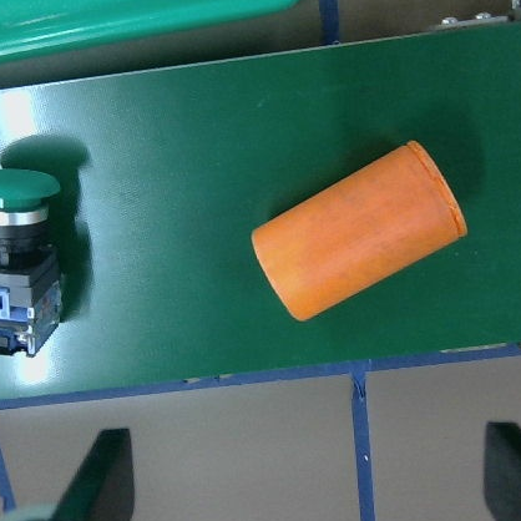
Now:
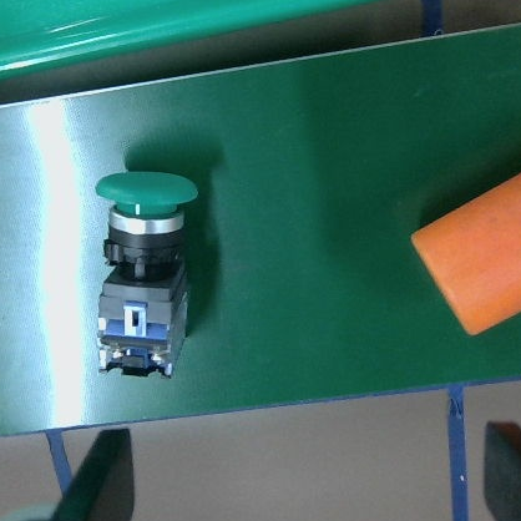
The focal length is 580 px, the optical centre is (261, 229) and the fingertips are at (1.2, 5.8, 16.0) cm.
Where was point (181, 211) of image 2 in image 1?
[45, 205]
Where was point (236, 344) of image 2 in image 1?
[107, 328]
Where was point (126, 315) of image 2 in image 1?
out of view
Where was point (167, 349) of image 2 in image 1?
[28, 330]
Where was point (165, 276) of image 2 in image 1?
[30, 264]
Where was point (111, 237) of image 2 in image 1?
out of view
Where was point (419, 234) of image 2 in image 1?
[257, 231]
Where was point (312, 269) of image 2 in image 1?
[174, 260]
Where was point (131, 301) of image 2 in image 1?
out of view
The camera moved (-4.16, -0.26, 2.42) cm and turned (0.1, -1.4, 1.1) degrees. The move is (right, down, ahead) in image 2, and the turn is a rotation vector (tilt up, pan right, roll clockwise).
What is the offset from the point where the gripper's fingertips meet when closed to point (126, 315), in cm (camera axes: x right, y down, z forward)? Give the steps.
Match in image 1: out of view, so can't triangulate
Depth ≈ 22.1 cm
Right of the camera = (x − centre x) × depth / focal length = (126 − 261) × 22.1 / 580 = -5.1 cm
Down from the camera = (y − centre y) × depth / focal length = (315 − 229) × 22.1 / 580 = 3.3 cm
Offset = (right, down, depth) − fingertips = (-5.1, 3.3, 22.1) − (1.2, 5.8, 16.0) = (-6.3, -2.5, 6.1) cm
Between the fingers? no
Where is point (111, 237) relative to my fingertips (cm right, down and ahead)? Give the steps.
Match in image 1: out of view, so can't triangulate
Depth ≈ 22.4 cm
Right of the camera = (x − centre x) × depth / focal length = (111 − 261) × 22.4 / 580 = -5.8 cm
Down from the camera = (y − centre y) × depth / focal length = (237 − 229) × 22.4 / 580 = 0.3 cm
Offset = (right, down, depth) − fingertips = (-5.8, 0.3, 22.4) − (1.2, 5.8, 16.0) = (-7.0, -5.5, 6.4) cm
Between the fingers? no
